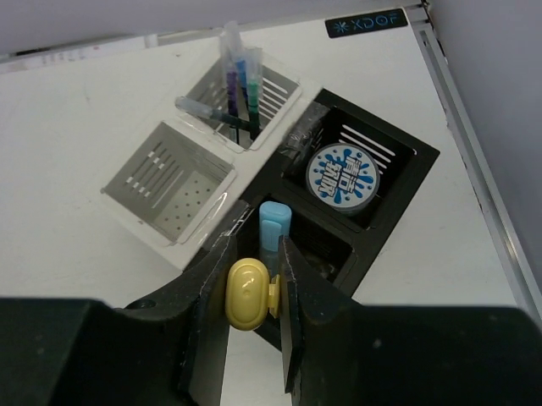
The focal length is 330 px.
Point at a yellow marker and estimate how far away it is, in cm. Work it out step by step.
Location: (249, 293)
Edge pixels: (252, 259), (252, 329)
Size in the image = 329 − 259 = 70 px
Real size ≈ 2.4 cm
Depth = focal length × real size ÷ size in the image = 330 × 2.4 ÷ 70 = 11.3 cm
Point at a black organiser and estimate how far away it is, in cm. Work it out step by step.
Location: (340, 244)
Edge pixels: (267, 161), (389, 235)
Size in the image = √((389 − 267)² + (235 − 161)²) = 143 px
Real size ≈ 10.6 cm
Depth = focal length × real size ÷ size in the image = 330 × 10.6 ÷ 143 = 24.5 cm
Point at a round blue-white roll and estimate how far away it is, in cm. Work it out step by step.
Location: (343, 175)
Edge pixels: (313, 156), (373, 195)
Size in the image = √((373 − 313)² + (195 − 156)²) = 72 px
Real size ≈ 6.2 cm
Depth = focal length × real size ÷ size in the image = 330 × 6.2 ÷ 72 = 28.4 cm
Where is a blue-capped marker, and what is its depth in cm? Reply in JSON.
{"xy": [275, 215], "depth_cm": 23.6}
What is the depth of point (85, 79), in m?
0.451
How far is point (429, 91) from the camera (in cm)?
42.0
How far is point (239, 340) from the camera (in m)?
0.343
